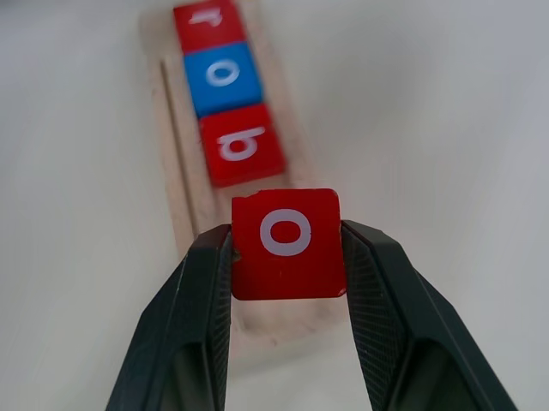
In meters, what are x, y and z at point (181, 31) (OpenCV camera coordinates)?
(-0.044, -0.086, 0.166)

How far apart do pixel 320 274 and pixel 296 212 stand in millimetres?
19

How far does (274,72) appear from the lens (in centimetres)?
15.8

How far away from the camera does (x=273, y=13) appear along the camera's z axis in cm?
16.9

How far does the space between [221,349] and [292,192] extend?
0.047 metres

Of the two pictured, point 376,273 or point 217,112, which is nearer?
point 376,273

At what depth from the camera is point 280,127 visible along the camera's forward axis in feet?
0.493

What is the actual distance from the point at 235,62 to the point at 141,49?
0.051m

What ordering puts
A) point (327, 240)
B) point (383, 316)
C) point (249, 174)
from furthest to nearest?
point (249, 174) > point (327, 240) > point (383, 316)

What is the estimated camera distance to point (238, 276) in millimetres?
95

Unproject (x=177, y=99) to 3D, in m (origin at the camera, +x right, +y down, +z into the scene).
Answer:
(-0.043, -0.049, 0.157)

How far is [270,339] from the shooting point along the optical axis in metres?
0.119

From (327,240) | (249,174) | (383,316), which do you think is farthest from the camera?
(249,174)

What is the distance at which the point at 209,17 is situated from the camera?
0.167m

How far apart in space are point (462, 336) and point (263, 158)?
9.8 cm

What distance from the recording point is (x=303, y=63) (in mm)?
160

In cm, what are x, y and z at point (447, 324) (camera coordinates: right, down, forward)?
(3.2, 2.2, 6.0)

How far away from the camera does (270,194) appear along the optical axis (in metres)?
0.098

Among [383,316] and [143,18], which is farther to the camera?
[143,18]

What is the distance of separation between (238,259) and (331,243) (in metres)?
0.027

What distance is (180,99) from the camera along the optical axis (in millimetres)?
156

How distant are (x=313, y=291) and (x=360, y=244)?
21 millimetres

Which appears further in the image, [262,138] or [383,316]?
[262,138]
